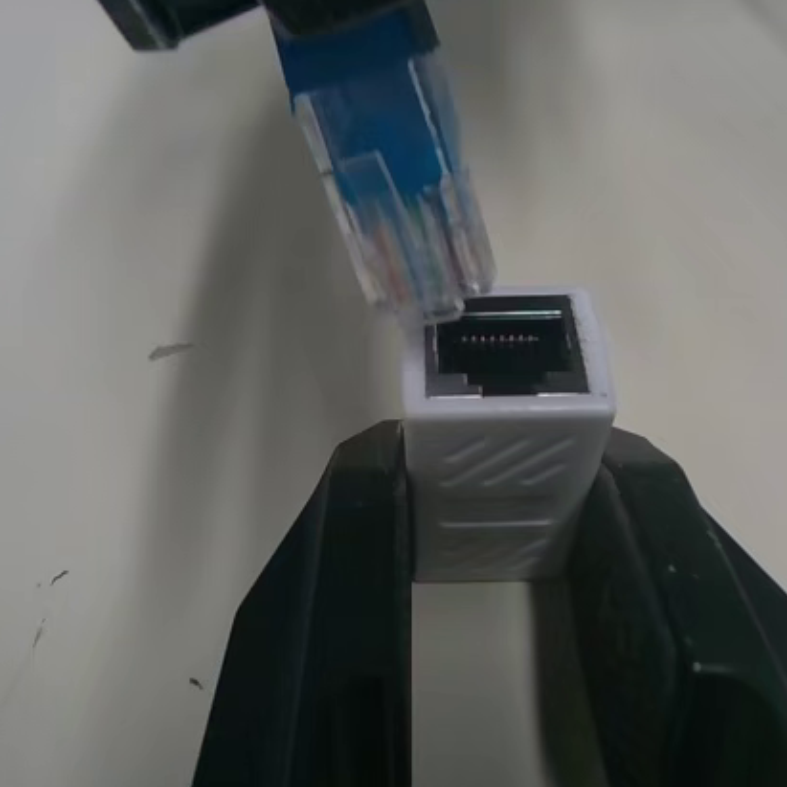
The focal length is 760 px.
the white coupler width (real) (cm) ... 2.0
the white coupler camera distance (cm) ... 7.3
